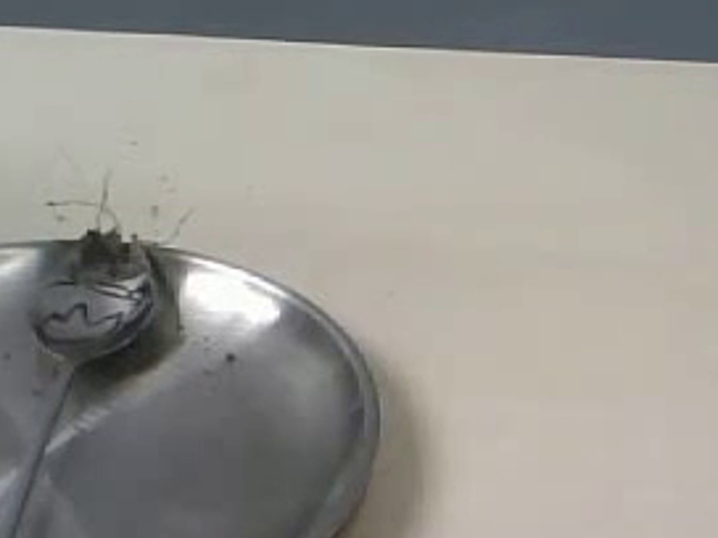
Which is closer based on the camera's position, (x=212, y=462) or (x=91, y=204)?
(x=212, y=462)

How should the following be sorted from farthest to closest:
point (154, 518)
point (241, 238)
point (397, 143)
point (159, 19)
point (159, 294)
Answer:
point (159, 19) > point (397, 143) > point (241, 238) > point (159, 294) > point (154, 518)

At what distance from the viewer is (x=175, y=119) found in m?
0.607

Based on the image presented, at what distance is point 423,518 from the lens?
388mm

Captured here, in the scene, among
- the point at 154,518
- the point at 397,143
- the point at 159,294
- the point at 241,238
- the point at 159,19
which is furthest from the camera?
the point at 159,19

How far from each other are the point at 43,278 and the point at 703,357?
0.231 meters

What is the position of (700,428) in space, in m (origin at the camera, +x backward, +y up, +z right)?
(-0.424, -0.053, 0.114)

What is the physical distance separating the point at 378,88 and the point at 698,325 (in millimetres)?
233

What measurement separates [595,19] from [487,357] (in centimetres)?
52.0

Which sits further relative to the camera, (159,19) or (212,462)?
(159,19)

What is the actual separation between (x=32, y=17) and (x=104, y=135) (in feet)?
1.212

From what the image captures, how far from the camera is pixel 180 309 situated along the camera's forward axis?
1.512 feet

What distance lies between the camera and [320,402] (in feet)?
1.376

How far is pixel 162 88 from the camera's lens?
24.94 inches

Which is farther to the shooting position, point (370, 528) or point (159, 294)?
point (159, 294)

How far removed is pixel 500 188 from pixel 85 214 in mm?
169

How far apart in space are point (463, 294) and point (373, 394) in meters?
0.090

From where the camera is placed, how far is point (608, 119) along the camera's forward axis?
62.2cm

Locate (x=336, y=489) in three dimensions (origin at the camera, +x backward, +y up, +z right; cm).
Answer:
(-38.1, -6.4, -0.7)

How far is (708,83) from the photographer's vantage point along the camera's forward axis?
66.0 centimetres

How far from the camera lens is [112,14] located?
3.032ft

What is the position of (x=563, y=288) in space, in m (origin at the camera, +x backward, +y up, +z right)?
(-0.496, -0.007, 0.078)

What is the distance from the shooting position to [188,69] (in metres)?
0.651
